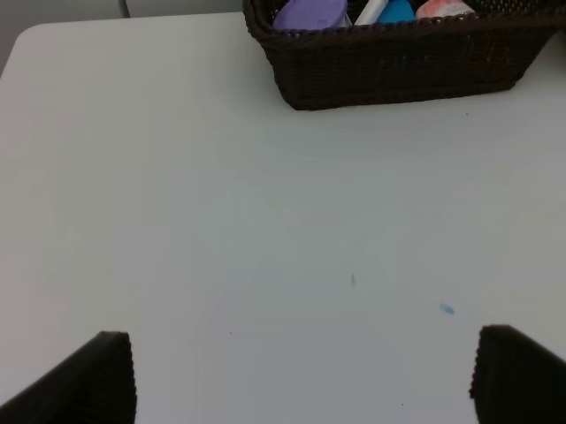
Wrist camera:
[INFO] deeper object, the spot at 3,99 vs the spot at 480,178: The spot at 3,99.
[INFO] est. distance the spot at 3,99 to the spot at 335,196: 15.3in.
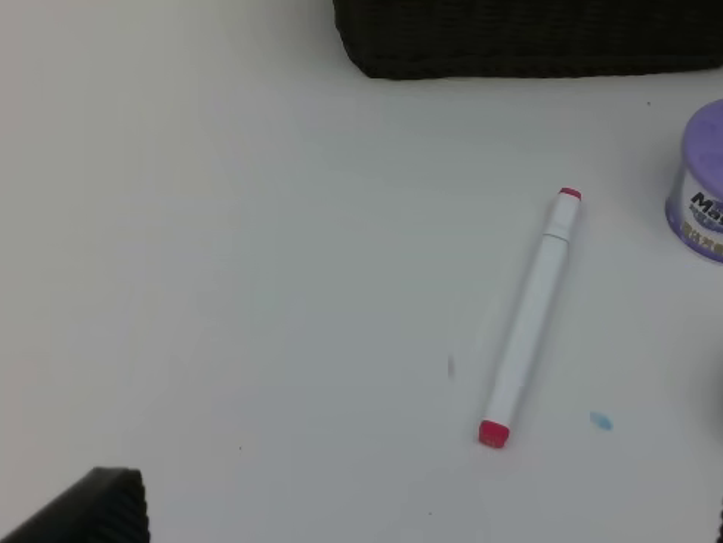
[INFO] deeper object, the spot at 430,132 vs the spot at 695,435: The spot at 430,132.
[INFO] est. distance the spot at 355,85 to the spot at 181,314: 9.3in.
